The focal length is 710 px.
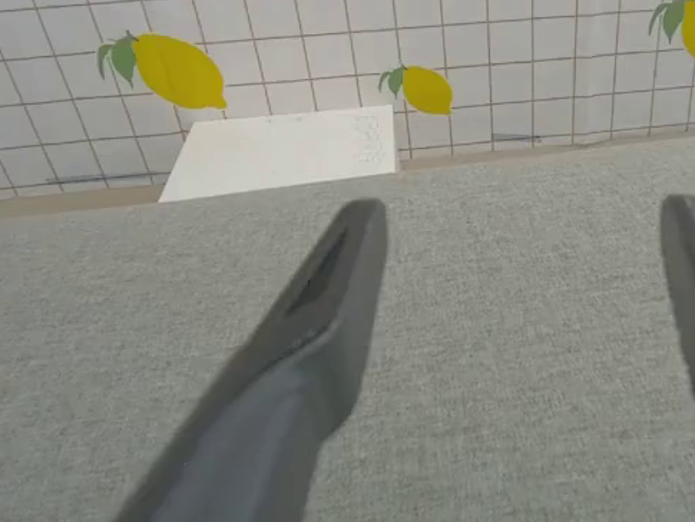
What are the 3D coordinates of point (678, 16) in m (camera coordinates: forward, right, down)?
(0.718, 0.366, -0.273)

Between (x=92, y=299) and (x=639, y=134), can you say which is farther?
(x=639, y=134)

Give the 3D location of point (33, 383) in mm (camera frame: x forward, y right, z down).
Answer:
(231, -89, 34)

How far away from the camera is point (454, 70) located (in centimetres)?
77.4

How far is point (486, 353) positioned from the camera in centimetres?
20.3

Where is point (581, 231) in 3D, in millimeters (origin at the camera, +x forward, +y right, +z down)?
(240, 81, -10)

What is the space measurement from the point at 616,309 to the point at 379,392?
0.243ft

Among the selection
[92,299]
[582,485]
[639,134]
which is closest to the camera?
[582,485]

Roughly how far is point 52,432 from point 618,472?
149 millimetres

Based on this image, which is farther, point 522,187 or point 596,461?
point 522,187

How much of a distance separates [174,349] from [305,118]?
605 mm

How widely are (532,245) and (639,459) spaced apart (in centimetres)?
9.0

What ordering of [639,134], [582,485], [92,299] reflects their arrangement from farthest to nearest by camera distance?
[639,134], [92,299], [582,485]

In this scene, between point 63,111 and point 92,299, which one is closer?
point 92,299

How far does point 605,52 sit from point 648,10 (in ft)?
0.216

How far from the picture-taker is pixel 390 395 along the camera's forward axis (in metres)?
0.198

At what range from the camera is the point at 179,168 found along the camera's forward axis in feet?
2.489

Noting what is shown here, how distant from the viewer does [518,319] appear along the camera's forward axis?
0.211 m

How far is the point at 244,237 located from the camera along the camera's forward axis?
0.278m

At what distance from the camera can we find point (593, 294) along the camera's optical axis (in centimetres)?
21.3

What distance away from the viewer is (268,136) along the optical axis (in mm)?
784

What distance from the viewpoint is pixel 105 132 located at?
0.837 m
